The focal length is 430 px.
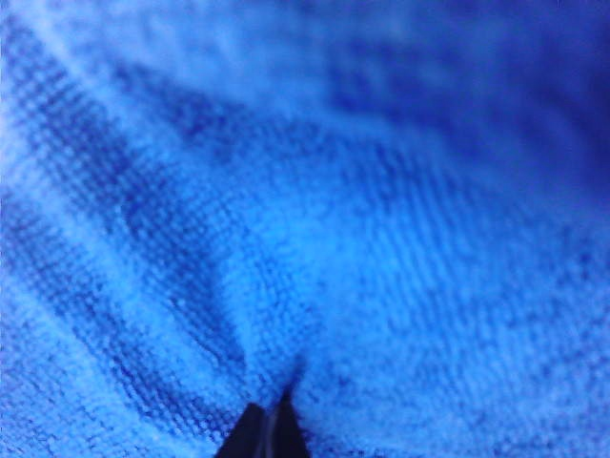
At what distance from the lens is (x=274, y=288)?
0.310ft

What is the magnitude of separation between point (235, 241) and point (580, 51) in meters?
0.073

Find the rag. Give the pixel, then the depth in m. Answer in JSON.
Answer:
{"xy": [334, 211], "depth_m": 0.088}

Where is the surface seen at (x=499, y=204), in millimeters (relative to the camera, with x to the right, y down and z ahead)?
(36, -4, 83)

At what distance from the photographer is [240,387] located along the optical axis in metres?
0.100

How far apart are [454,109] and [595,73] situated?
0.077 ft

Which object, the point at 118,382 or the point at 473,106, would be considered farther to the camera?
the point at 118,382

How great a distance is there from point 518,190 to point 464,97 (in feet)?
0.066

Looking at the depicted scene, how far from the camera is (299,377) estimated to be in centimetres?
9.9

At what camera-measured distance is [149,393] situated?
10.4cm

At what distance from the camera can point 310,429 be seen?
10.5 centimetres

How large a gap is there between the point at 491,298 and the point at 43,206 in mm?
93

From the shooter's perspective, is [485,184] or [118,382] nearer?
[485,184]

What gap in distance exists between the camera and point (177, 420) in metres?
0.106

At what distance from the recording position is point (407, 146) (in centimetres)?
8.3

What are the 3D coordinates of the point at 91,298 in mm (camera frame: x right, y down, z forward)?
(-49, 16, 98)

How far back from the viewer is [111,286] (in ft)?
0.318
